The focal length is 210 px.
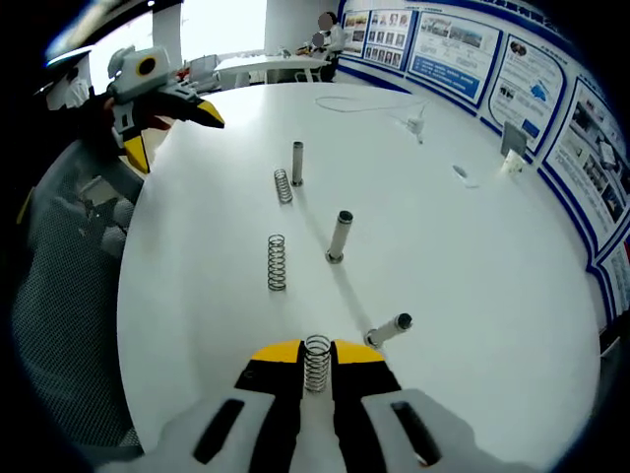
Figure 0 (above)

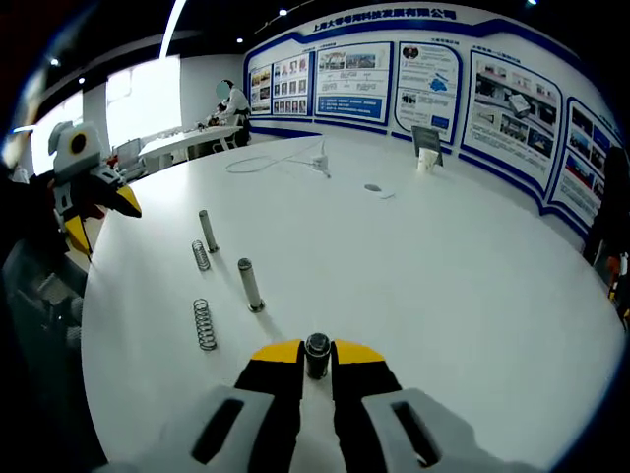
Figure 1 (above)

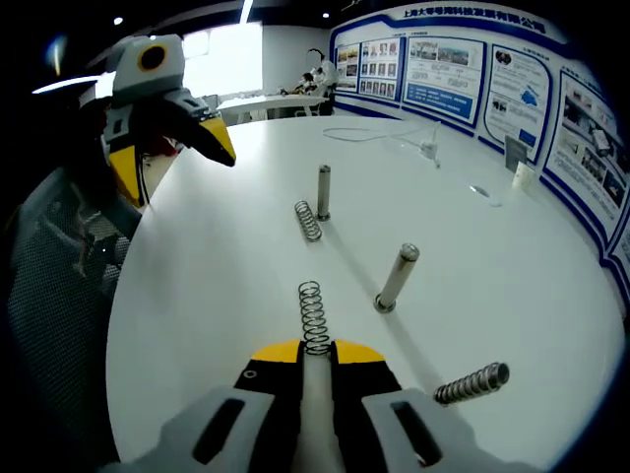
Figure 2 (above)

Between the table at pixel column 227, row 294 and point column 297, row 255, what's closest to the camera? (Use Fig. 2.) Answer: the table at pixel column 227, row 294
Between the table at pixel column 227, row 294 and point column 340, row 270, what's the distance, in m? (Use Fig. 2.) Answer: 0.094 meters
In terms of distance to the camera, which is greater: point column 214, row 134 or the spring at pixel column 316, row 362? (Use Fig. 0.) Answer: point column 214, row 134
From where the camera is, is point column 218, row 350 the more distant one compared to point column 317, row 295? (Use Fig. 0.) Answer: no
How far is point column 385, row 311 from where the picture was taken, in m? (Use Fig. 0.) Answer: 0.172 meters
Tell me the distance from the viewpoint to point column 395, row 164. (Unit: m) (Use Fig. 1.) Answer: 0.664 meters
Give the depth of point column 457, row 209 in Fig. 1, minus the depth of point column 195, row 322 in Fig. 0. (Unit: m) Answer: 0.256 meters
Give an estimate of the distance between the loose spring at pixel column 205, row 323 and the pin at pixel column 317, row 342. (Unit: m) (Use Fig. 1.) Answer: 0.121 meters
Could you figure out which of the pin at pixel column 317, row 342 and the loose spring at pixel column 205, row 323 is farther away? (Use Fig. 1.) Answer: the loose spring
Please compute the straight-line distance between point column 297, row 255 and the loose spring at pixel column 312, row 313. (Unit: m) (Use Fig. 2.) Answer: 0.058 meters
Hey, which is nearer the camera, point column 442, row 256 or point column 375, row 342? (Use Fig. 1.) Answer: point column 375, row 342
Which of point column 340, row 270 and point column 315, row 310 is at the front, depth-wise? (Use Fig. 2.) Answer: point column 315, row 310
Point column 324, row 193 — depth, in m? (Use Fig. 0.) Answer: 0.252 meters
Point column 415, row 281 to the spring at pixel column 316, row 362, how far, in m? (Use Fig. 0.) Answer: 0.132 meters
